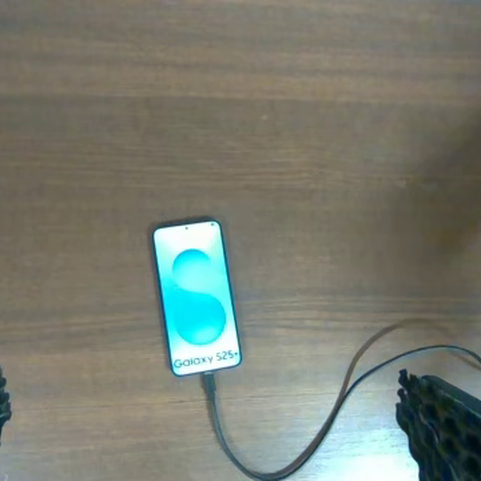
longest extent of the phone at pixel (201, 322) (cm):
16
the phone at pixel (201, 322) - width (cm):
7
depth to the phone at pixel (201, 322) (cm):
46
